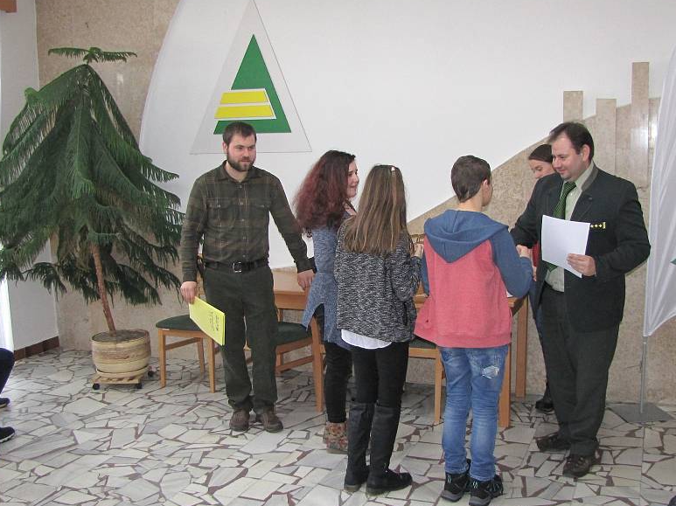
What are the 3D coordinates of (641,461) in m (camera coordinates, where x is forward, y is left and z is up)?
(3.12, -1.40, -0.96)

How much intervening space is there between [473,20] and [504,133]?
70cm

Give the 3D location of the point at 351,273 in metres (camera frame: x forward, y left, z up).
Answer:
(2.62, -0.05, -0.08)

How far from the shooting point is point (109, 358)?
4.39 meters

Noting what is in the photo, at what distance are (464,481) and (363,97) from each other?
2.54m

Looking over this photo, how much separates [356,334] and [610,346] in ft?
3.70

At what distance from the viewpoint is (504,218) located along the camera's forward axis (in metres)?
4.16

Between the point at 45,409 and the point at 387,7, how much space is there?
324 centimetres

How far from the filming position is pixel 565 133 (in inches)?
111

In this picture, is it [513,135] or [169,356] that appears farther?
[169,356]

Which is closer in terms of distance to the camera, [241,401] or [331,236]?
[331,236]

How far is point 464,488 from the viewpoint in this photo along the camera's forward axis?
281 cm

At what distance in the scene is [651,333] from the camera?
11.7 feet

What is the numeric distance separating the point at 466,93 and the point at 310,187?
5.32 ft

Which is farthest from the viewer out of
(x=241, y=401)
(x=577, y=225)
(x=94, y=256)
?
(x=94, y=256)

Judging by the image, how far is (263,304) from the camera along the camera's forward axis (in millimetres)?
3555

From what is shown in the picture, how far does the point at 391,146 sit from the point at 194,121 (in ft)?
4.95

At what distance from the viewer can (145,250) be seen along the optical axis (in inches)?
187

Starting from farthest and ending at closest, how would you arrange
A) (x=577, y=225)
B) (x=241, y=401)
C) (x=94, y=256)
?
(x=94, y=256), (x=241, y=401), (x=577, y=225)

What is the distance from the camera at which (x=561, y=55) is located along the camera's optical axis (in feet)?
12.8

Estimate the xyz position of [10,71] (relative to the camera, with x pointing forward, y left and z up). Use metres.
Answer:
(5.06, 2.45, 1.36)

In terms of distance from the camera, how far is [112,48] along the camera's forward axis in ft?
16.6

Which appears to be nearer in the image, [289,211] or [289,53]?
[289,211]
